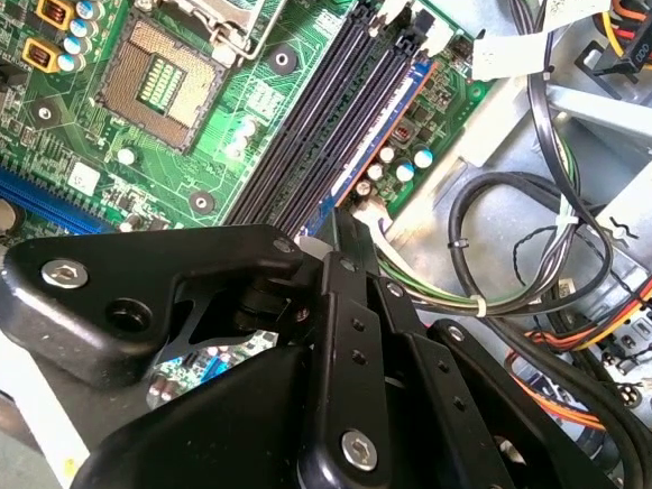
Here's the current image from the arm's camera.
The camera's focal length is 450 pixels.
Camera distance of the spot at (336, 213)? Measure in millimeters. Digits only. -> 156
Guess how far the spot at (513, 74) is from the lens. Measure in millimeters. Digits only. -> 158
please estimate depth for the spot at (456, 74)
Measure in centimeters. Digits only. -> 18.7
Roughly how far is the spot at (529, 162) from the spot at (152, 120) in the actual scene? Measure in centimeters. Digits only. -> 17.7
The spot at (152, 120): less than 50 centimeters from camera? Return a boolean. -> True
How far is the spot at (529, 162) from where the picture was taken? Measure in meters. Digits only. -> 0.217
